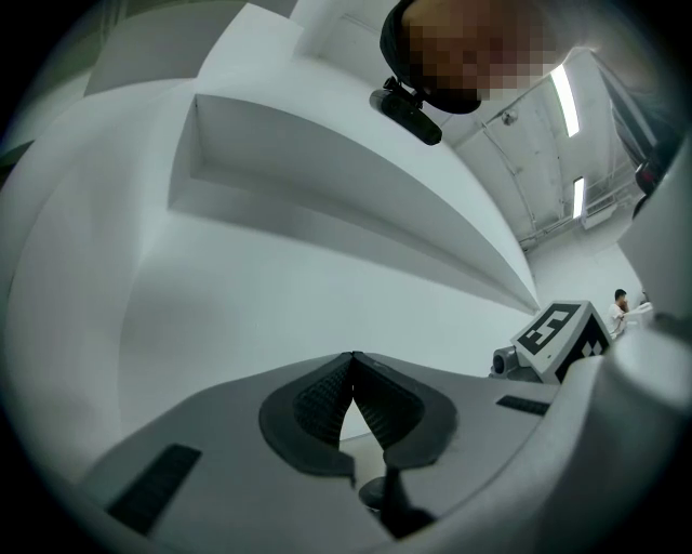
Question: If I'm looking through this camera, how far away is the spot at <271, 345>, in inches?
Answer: 9.0

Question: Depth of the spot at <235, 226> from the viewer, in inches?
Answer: 9.9

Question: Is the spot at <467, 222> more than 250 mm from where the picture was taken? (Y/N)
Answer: Y

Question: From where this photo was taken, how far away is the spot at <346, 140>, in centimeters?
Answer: 24.3

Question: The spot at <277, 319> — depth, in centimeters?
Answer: 24.5

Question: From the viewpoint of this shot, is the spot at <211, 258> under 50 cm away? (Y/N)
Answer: Y

